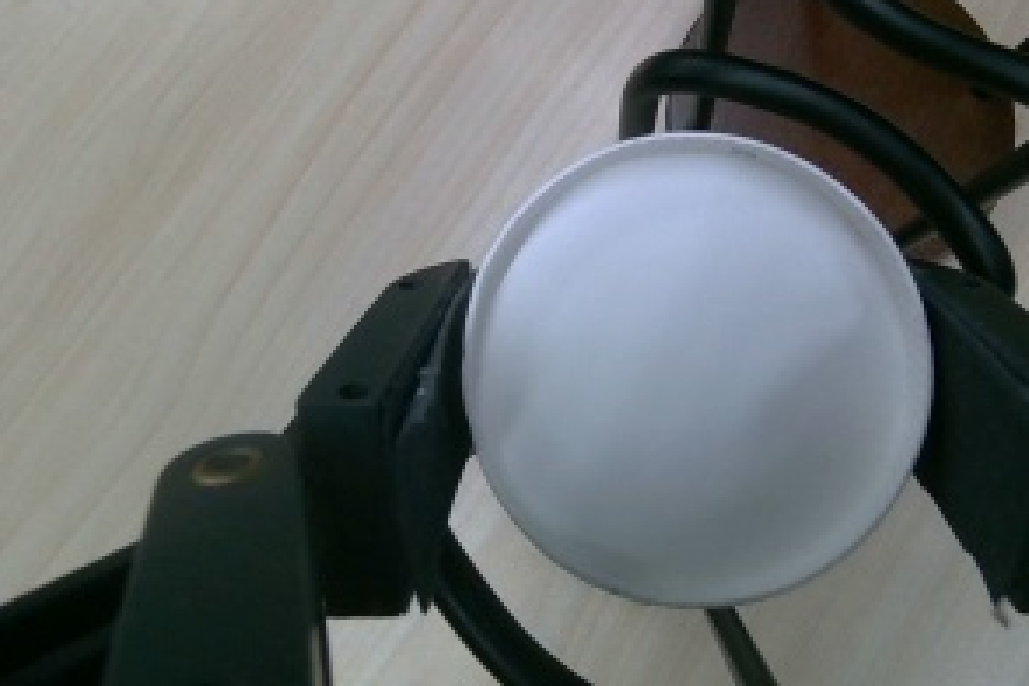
Question: From the topmost cup at pixel (701, 362), in which camera directions and by how much does the holder at pixel (848, 110) lie? Left/right, up/down, forward/back please. I need it in millimeters. Use signs: + is right and up and forward.
Answer: +24, +32, +26

Question: I'm curious, is the topmost cup wider than 39 mm?
Answer: yes

